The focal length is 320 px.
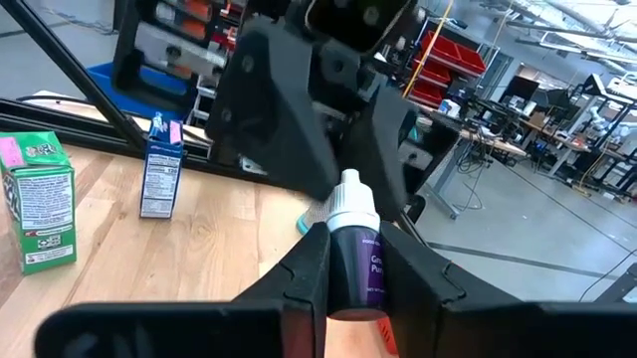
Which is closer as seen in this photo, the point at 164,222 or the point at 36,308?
the point at 36,308

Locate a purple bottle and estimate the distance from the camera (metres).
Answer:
[355, 261], 0.095 metres

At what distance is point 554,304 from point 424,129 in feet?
0.598

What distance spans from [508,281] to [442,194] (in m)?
1.119

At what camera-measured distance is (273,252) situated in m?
0.465

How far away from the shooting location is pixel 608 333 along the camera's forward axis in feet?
0.115

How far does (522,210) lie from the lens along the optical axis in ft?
12.515

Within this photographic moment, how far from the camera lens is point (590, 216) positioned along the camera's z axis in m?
4.331

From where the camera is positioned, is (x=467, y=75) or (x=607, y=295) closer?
(x=607, y=295)

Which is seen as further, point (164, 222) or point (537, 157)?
point (537, 157)

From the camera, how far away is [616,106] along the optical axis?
16.309 ft

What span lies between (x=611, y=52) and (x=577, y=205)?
243.6 centimetres

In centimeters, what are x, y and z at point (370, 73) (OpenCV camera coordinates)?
(2.9, -6.2, 18.7)

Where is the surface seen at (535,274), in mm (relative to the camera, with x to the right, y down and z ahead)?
(1735, 758, 2574)

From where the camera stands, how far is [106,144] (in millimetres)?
522

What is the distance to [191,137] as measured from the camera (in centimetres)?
65.9

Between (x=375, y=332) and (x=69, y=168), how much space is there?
0.376 meters

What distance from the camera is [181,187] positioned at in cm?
52.0
